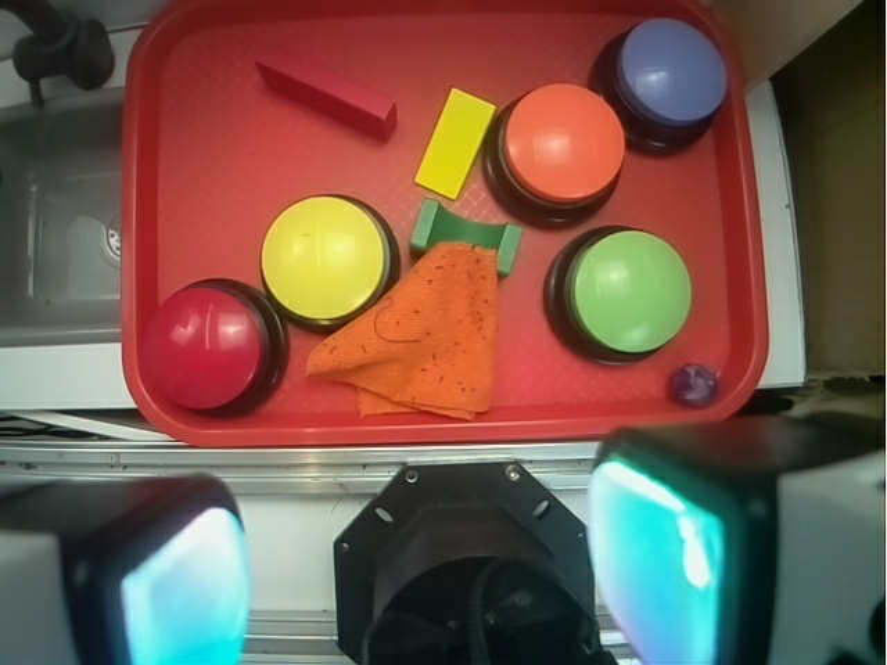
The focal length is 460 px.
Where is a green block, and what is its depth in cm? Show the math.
Location: (464, 230)
Edge pixels: (416, 224), (516, 254)
Size in pixels = √((516 − 416)² + (254 − 224)²) = 104 px
True size ≈ 5.9 cm
Distance = focal length × true size / size in pixels = 460 × 5.9 / 104 = 26.1 cm
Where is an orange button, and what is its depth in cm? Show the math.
Location: (561, 143)
Edge pixels: (503, 131), (622, 161)
Size in pixels = √((622 − 503)² + (161 − 131)²) = 123 px
True size ≈ 7.1 cm
Distance = focal length × true size / size in pixels = 460 × 7.1 / 123 = 26.6 cm
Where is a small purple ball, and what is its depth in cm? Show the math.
Location: (693, 384)
Edge pixels: (670, 385), (718, 385)
Size in pixels = 718 − 670 = 48 px
True size ≈ 3.0 cm
Distance = focal length × true size / size in pixels = 460 × 3.0 / 48 = 28.8 cm
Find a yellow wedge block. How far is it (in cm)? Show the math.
Location: (456, 143)
Edge pixels: (432, 135), (476, 153)
Size in pixels = √((476 − 432)² + (153 − 135)²) = 48 px
True size ≈ 2.9 cm
Distance = focal length × true size / size in pixels = 460 × 2.9 / 48 = 27.8 cm
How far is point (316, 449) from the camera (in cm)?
28.2
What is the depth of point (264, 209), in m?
0.291
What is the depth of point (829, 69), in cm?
26.0
